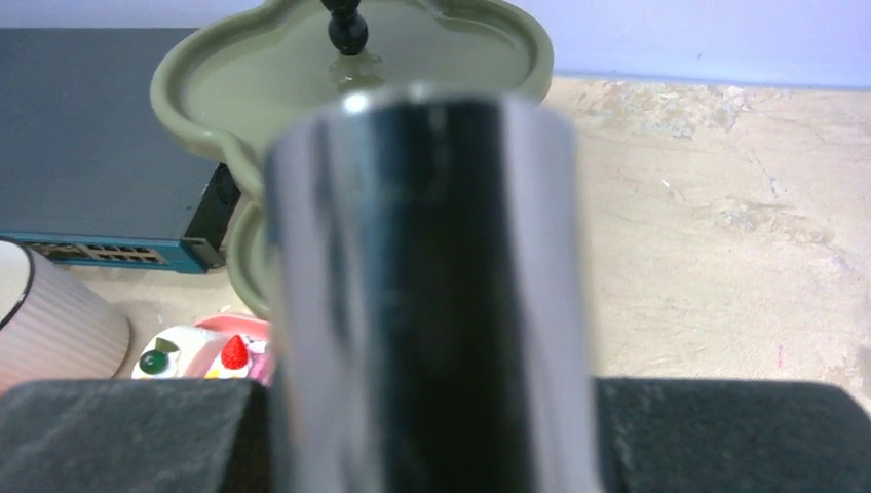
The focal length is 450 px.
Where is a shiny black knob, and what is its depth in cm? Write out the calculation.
Position in the image: (349, 30)
Edge pixels: (327, 29), (364, 22)
Size in the image = √((364 − 327)² + (29 − 22)²) = 38 px
Actual size ≈ 2.2 cm
Depth = focal length × actual size / size in the image = 450 × 2.2 / 38 = 26.1 cm
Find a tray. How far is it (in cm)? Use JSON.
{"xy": [258, 67], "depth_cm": 29.3}
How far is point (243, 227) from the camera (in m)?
0.37
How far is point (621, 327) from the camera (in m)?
0.32
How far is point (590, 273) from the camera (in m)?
0.33
